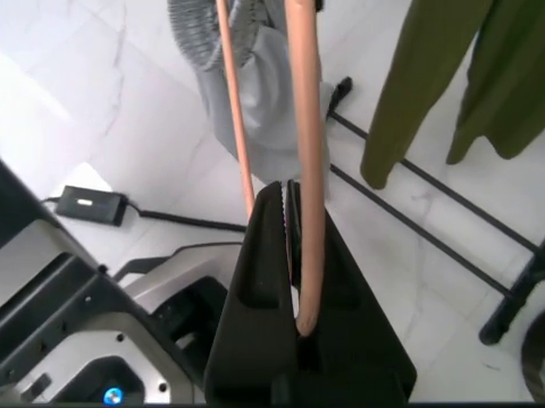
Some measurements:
Does the spot at pixel (407, 101) appear deeper in the image than the spot at pixel (514, 262)?
Answer:
no
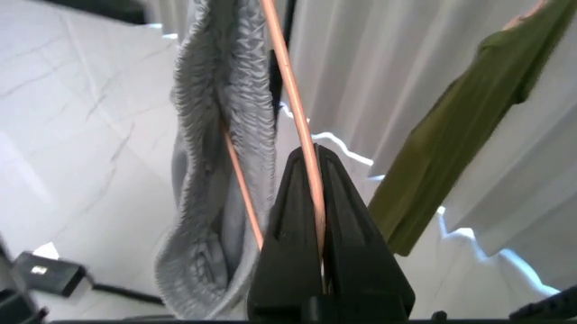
Does the spot at pixel (21, 41) appear deeper in the image than the spot at pixel (45, 145)?
Answer:
yes
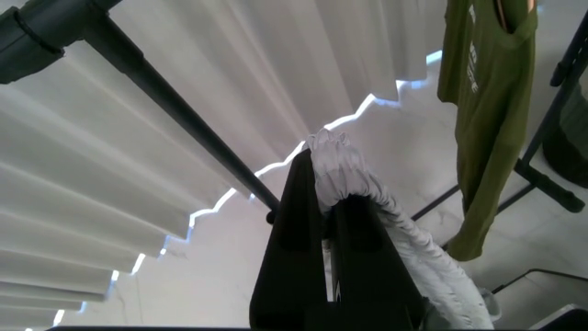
Does the spot at pixel (101, 66) appear deeper in the image than the spot at pixel (124, 256)?
Answer:
no
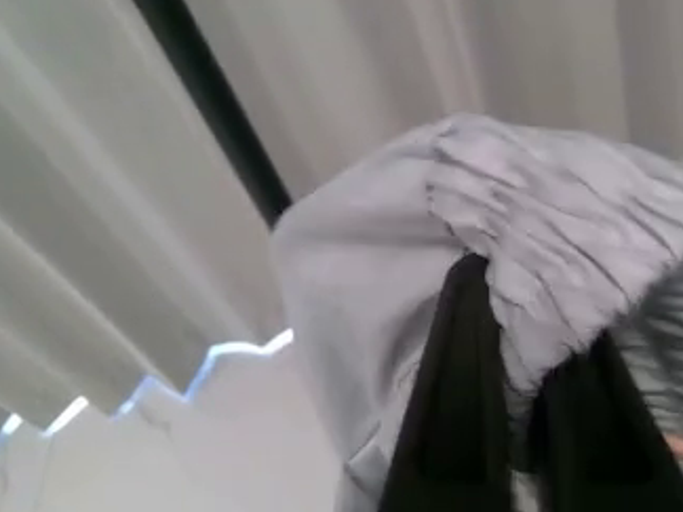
Does the spot at pixel (207, 197) appear deeper in the image than the spot at pixel (323, 43)?
Answer:
yes
